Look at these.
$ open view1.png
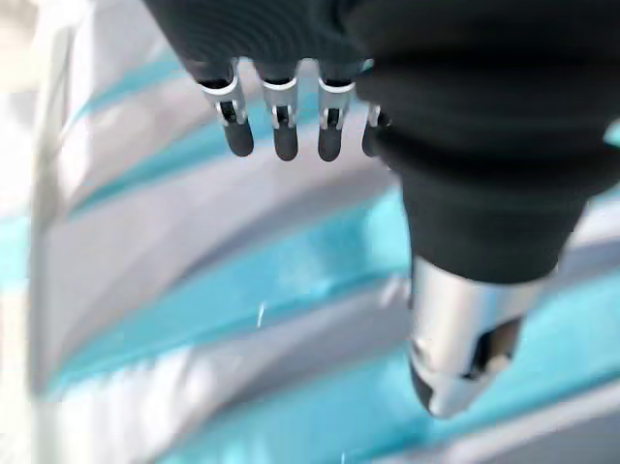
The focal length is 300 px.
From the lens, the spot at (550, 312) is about 9.3 cm away.
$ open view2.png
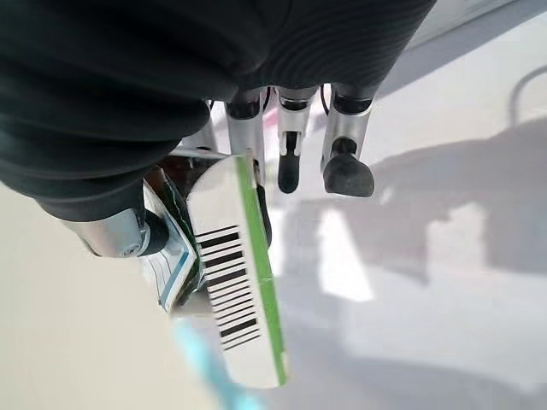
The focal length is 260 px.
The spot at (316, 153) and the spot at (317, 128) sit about 3.0 cm from each other.
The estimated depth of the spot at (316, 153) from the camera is 31.6 cm.
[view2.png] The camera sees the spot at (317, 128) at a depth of 31.7 cm.
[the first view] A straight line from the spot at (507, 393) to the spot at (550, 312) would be 2.9 cm long.
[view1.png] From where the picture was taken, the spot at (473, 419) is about 8.5 cm away.
